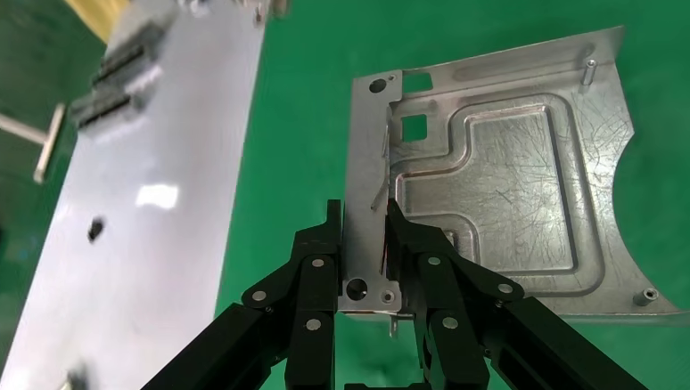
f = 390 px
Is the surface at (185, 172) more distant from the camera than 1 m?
no

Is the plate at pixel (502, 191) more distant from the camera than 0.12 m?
yes

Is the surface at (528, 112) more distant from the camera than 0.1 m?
yes

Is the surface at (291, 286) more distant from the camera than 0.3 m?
no

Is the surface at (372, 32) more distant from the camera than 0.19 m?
yes

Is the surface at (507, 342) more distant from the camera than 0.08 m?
yes

